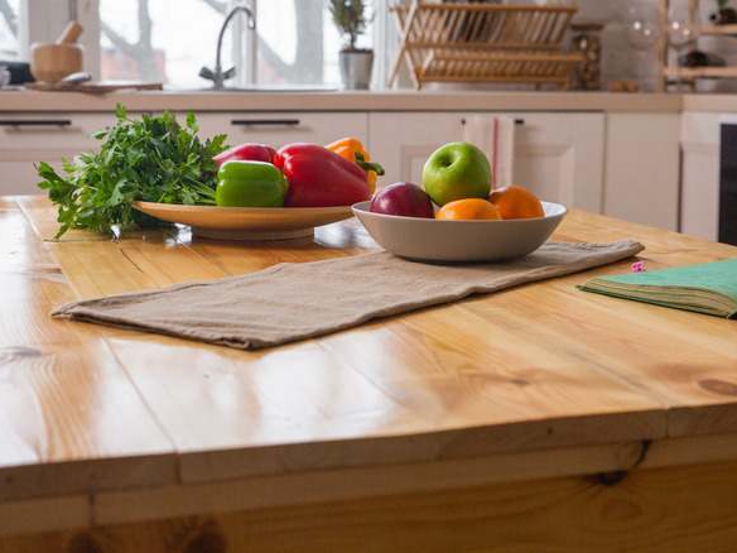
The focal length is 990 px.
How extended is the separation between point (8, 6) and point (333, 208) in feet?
9.28

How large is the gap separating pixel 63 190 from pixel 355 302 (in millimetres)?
628

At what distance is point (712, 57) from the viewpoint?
3813 mm

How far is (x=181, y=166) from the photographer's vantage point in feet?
4.56

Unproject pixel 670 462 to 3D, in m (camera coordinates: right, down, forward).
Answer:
(0.20, 0.12, 0.63)

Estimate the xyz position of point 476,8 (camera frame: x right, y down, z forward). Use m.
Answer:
(0.40, -0.99, 3.62)

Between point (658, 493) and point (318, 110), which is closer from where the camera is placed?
point (658, 493)

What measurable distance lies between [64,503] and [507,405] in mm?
265

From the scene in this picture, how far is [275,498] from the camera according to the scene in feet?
1.84

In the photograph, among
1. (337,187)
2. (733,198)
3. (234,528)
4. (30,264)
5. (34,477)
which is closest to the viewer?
(34,477)

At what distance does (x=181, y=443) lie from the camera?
55 cm

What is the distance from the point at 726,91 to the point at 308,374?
11.6 feet

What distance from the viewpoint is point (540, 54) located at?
3849mm

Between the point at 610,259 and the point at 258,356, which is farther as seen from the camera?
the point at 610,259

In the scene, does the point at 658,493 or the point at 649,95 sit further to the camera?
the point at 649,95

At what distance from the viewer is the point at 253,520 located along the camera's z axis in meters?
0.65

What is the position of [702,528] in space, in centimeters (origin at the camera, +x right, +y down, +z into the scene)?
(25, 19, 72)

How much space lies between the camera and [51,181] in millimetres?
1376

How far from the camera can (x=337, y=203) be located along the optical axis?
139cm

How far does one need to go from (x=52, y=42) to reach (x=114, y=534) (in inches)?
134

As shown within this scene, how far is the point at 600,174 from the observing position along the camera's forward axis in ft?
11.6

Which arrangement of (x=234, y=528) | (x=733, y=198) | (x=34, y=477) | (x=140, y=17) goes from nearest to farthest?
(x=34, y=477), (x=234, y=528), (x=733, y=198), (x=140, y=17)

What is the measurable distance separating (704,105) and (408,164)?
1.06 m
